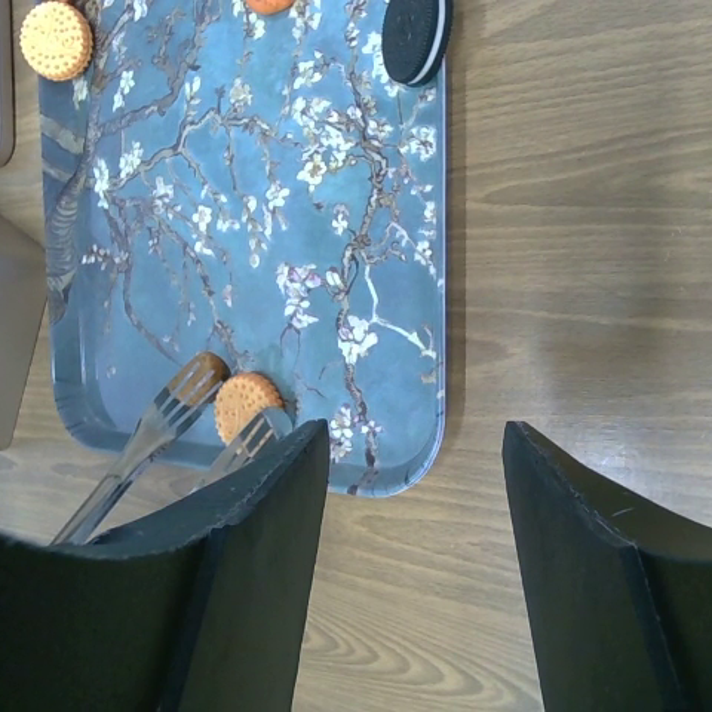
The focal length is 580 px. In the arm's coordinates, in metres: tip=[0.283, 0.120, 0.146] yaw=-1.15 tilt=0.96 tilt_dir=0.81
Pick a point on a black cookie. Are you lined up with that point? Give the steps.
Black cookie: at (417, 25)
Going straight down, the gripper lands at: (550, 389)
Error right in the picture ≈ -0.049 m
Error up in the picture ≈ 0.160 m
Picture right, in the arm's axes = (cos(yaw), sin(yaw)) = (cos(-1.15), sin(-1.15)) = (0.408, -0.913)
Picture up, in the arm's axes = (-sin(yaw), cos(yaw)) = (0.913, 0.408)
Move = error right · picture right + error up · picture up = -0.049 · (0.408, -0.913) + 0.160 · (0.913, 0.408) = (0.126, 0.110) m
Target = tip + move = (0.283, 0.120) + (0.126, 0.110) = (0.409, 0.230) m
Length of the move = √(0.126² + 0.110²) = 0.167 m
Lined up (within 0.02 m)? 0.167 ≥ 0.02, so no
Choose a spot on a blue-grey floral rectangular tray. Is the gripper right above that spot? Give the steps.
Blue-grey floral rectangular tray: at (246, 178)
Going straight down, the gripper lands at: (550, 389)
Error right in the picture ≈ -0.171 m
Error up in the picture ≈ 0.115 m
Picture right, in the arm's axes = (cos(yaw), sin(yaw)) = (cos(-1.15), sin(-1.15)) = (0.408, -0.913)
Picture up, in the arm's axes = (-sin(yaw), cos(yaw)) = (0.913, 0.408)
Move = error right · picture right + error up · picture up = -0.171 · (0.408, -0.913) + 0.115 · (0.913, 0.408) = (0.035, 0.203) m
Target = tip + move = (0.283, 0.120) + (0.035, 0.203) = (0.318, 0.323) m
Length of the move = √(0.035² + 0.203²) = 0.206 m
Lined up (within 0.02 m)? 0.206 ≥ 0.02, so no
